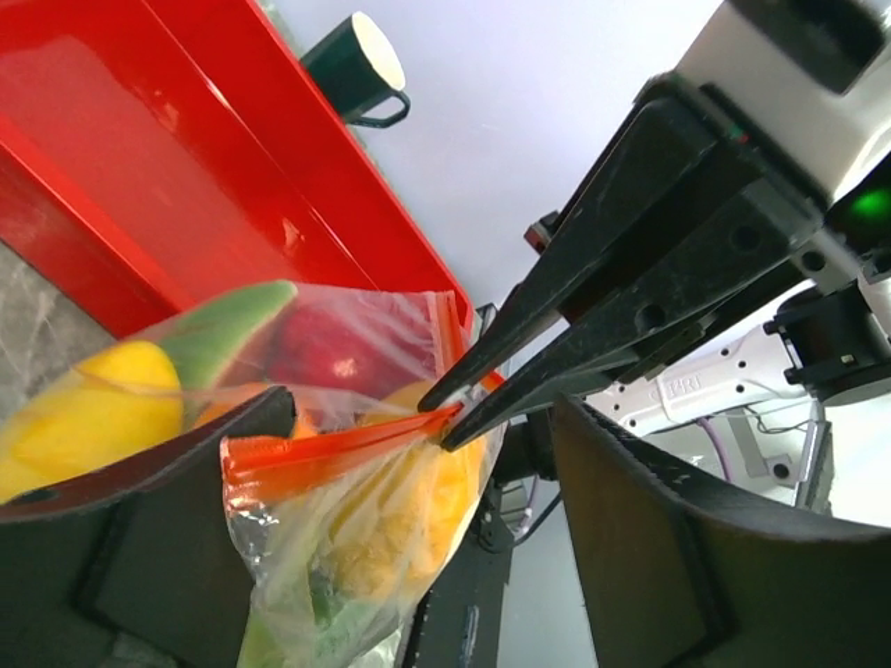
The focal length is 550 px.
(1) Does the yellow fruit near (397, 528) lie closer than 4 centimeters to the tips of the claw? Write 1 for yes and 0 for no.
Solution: 0
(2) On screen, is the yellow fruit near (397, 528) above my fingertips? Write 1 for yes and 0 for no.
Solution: 0
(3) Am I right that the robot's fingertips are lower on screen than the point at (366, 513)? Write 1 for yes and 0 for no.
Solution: 0
